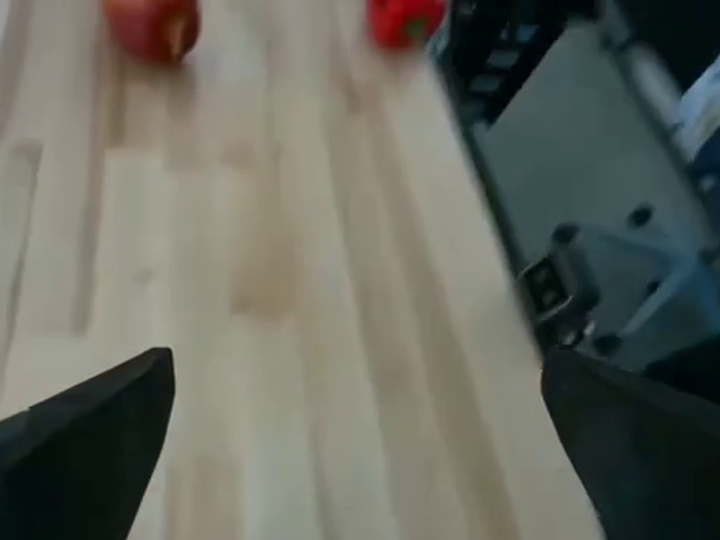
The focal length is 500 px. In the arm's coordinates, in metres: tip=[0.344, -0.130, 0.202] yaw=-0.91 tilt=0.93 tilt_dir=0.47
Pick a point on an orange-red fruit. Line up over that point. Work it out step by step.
Orange-red fruit: pixel (150, 25)
Spot straight below the gripper: (244, 503)
Error right in the picture ≈ -0.108 m
Error up in the picture ≈ 0.337 m
Picture right, in the arm's axes = (cos(yaw), sin(yaw)) = (cos(-0.91), sin(-0.91)) = (0.614, -0.790)
Picture up, in the arm's axes = (-sin(yaw), cos(yaw)) = (0.790, 0.614)
Move = error right × picture right + error up × picture up = -0.108 × (0.614, -0.790) + 0.337 × (0.790, 0.614) = (0.200, 0.292) m
New position = tip + move = (0.344, -0.130) + (0.200, 0.292) = (0.544, 0.162) m
Length of the move = √(0.200² + 0.292²) = 0.354 m
Lined up before moving (within 0.02 m)? 0.354 ≥ 0.02, so no
